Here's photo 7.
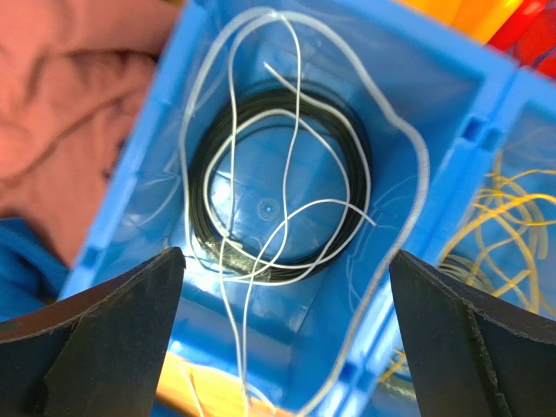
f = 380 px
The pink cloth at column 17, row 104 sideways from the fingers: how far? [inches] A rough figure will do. left by 7 inches
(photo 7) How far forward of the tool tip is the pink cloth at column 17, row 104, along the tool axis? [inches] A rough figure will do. 5 inches
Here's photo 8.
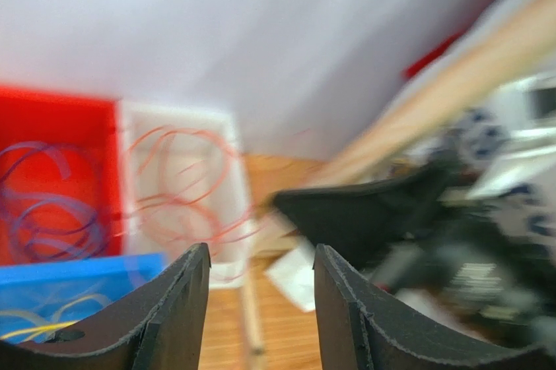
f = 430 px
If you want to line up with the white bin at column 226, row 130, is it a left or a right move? left
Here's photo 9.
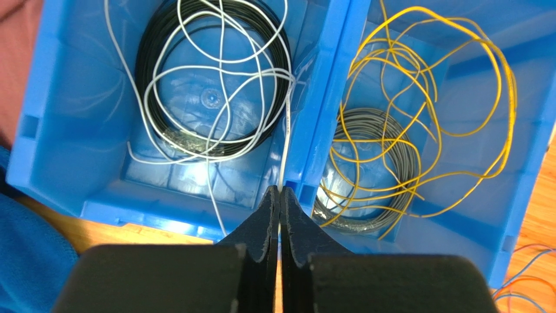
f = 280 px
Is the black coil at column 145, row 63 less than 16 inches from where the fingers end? yes
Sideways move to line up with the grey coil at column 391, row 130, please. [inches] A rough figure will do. right by 4 inches
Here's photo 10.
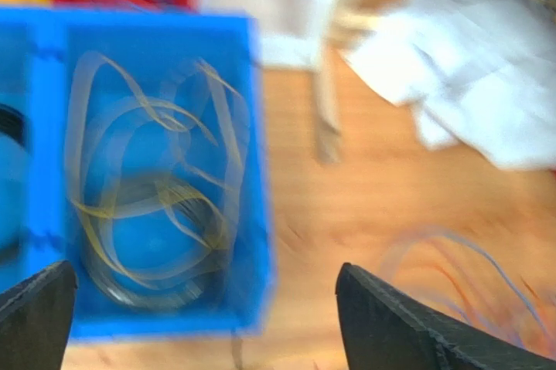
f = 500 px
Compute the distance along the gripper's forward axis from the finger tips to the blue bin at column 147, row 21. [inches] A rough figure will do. 10 inches
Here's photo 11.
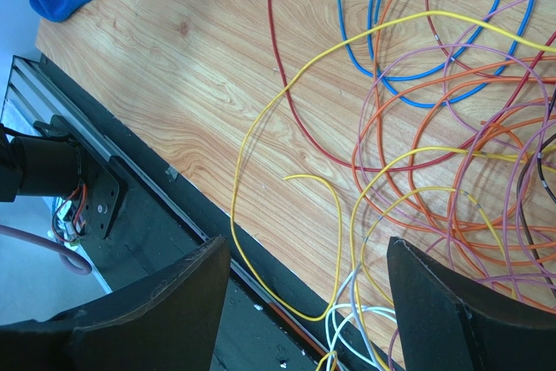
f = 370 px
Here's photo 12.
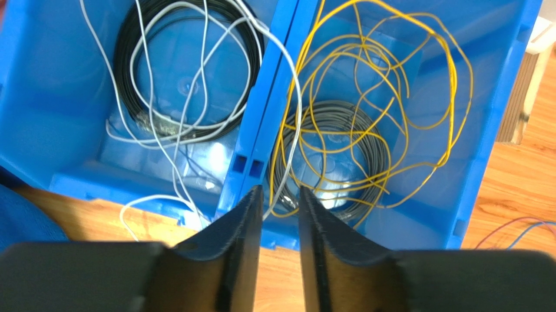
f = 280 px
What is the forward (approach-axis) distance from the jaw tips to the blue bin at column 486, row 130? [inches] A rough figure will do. 2 inches
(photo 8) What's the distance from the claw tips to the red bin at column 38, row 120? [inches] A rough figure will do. 14 inches
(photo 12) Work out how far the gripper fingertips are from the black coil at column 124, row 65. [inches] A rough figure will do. 8 inches
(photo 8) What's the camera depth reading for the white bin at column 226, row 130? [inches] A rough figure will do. 18 inches
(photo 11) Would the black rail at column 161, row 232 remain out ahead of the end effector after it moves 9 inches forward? no
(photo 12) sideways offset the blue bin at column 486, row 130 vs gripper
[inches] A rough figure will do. right by 5 inches
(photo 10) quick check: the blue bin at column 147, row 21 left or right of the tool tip left
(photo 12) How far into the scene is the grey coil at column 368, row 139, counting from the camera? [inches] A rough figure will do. 11 inches
